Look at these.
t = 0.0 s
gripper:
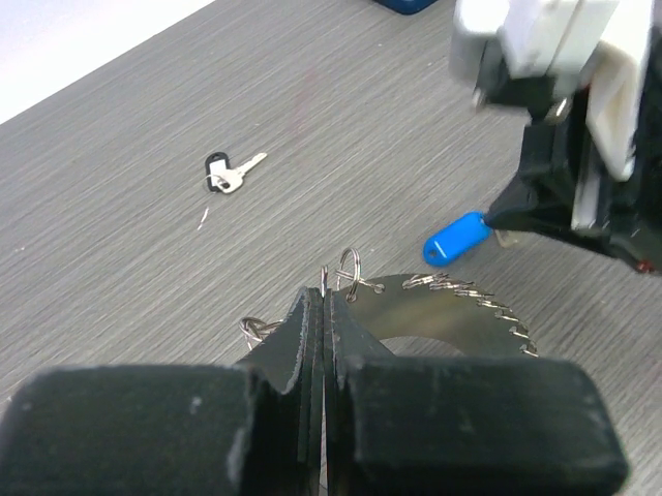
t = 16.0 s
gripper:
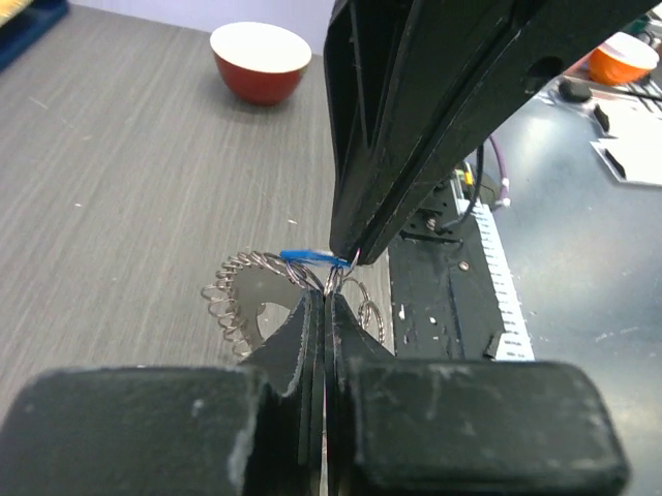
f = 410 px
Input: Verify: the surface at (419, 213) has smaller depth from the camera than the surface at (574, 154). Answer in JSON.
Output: {"estimate": true}
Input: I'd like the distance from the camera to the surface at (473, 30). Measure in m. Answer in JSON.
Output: {"estimate_m": 0.087}
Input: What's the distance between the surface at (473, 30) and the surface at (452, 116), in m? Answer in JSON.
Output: {"estimate_m": 0.021}
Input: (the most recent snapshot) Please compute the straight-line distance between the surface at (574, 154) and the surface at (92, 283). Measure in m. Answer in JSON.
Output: {"estimate_m": 0.618}
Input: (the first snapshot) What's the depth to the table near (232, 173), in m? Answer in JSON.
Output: {"estimate_m": 0.354}
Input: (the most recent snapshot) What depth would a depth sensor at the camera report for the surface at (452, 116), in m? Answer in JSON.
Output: {"estimate_m": 0.103}
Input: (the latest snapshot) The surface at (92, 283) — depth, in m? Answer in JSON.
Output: {"estimate_m": 0.319}
